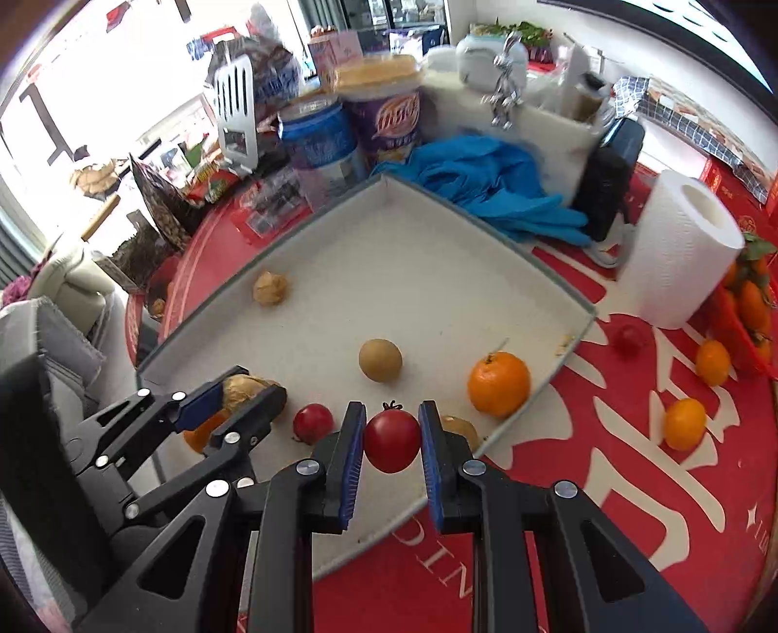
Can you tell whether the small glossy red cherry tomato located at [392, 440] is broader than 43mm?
No
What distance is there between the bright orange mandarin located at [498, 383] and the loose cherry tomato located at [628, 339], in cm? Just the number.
10.9
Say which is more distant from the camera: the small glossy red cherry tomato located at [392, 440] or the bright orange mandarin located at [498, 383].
bright orange mandarin
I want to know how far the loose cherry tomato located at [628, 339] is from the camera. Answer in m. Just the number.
0.157
